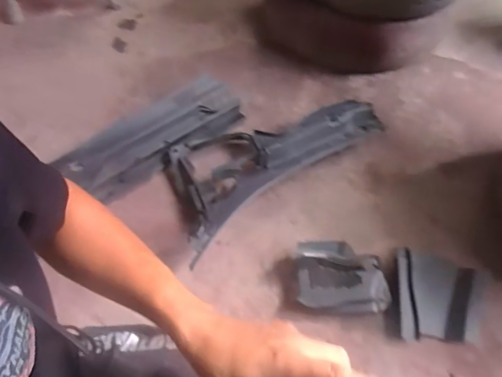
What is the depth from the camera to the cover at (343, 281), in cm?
84.8
